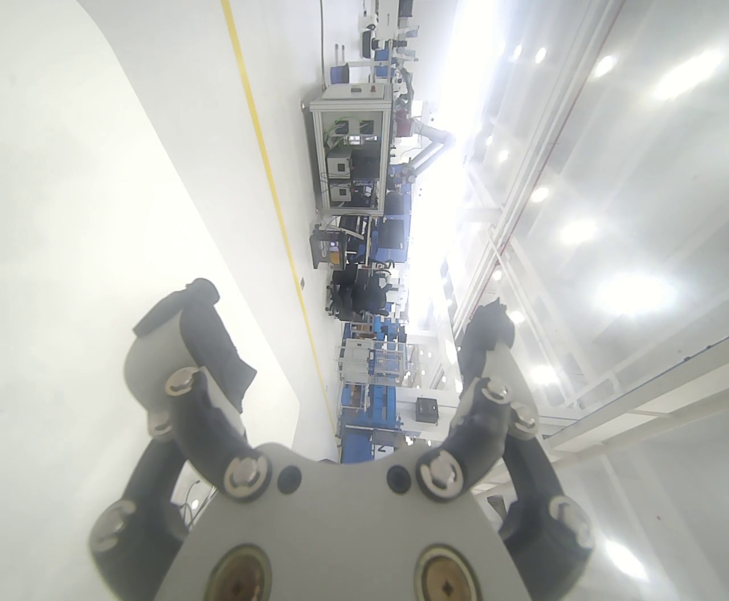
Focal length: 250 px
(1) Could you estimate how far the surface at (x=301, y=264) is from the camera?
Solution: Approximately 297 centimeters
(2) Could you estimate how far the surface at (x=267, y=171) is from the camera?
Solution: Approximately 190 centimeters
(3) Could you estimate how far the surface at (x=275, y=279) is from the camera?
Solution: Approximately 225 centimeters
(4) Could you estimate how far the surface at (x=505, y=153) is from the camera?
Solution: Approximately 573 centimeters
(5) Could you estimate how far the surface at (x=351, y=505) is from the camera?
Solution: Approximately 6 centimeters
